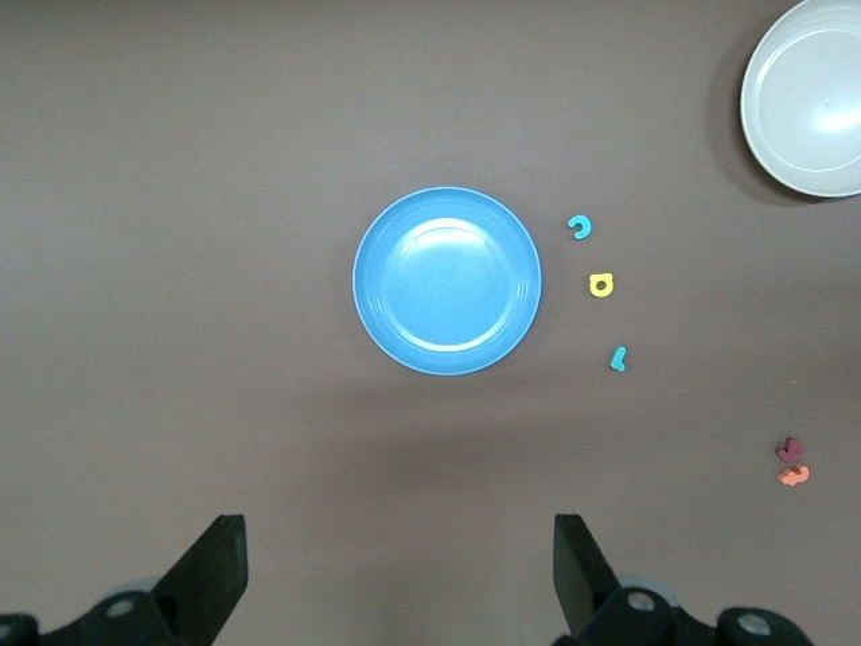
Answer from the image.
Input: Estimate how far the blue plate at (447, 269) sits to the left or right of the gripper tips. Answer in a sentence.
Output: To line the gripper up with the blue plate at (447, 269), it needs to move 0.9 inches to the right.
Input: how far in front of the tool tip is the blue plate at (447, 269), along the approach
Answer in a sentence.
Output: The forward distance from the fingertips along the tool axis to the blue plate at (447, 269) is 16.0 inches.
